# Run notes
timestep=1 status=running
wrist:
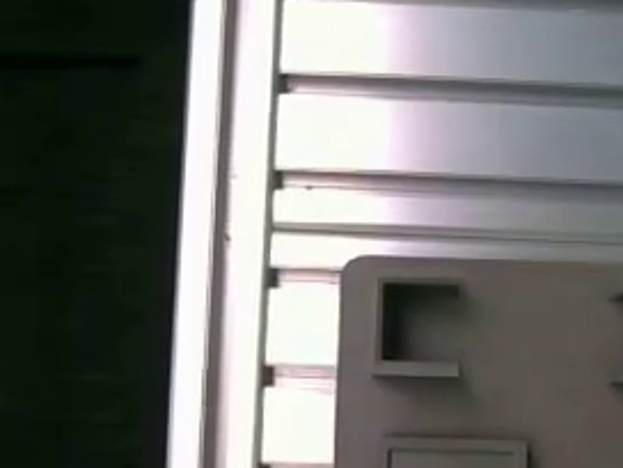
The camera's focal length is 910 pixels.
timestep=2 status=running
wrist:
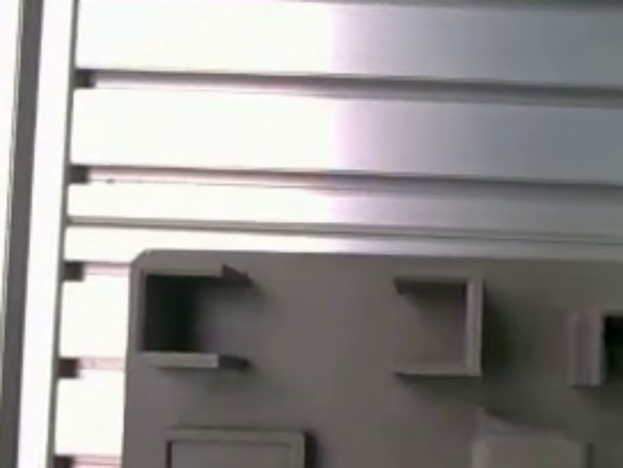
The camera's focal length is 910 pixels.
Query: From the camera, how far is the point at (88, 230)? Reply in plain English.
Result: The distance between the lens and the point at (88, 230) is 0.39m.
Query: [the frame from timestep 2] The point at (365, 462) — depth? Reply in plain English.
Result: The scene depth at the point at (365, 462) is 0.35m.
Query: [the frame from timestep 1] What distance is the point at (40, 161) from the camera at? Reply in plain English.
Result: The point at (40, 161) sits 1.29m from the camera.
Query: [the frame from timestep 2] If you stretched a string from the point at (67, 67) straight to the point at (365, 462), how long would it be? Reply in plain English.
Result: Between the point at (67, 67) and the point at (365, 462), the distance is 0.20m.
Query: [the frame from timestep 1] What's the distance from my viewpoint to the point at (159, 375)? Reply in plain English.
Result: The estimated depth of the point at (159, 375) from the camera is 1.22m.
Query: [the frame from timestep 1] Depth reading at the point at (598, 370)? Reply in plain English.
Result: Relative to the camera, the point at (598, 370) sits at a depth of 0.35m.
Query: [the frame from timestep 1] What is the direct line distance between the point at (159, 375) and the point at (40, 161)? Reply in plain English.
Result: The point at (40, 161) lies at a distance from the point at (159, 375) of about 0.33m.
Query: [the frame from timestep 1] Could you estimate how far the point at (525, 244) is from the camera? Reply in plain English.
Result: Measured from the camera, the point at (525, 244) is 0.37m away.
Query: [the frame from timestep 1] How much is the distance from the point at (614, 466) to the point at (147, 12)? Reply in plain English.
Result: The distance from the point at (614, 466) to the point at (147, 12) is 1.08m.
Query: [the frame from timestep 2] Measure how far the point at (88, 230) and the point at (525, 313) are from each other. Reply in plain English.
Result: The vector from the point at (88, 230) to the point at (525, 313) has a length of 0.18m.
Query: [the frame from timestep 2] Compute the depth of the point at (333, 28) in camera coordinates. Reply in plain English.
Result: The range from the camera to the point at (333, 28) is 0.39m.
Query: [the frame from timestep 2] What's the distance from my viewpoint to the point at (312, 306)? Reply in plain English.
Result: The point at (312, 306) has a depth from the camera of 0.37m.
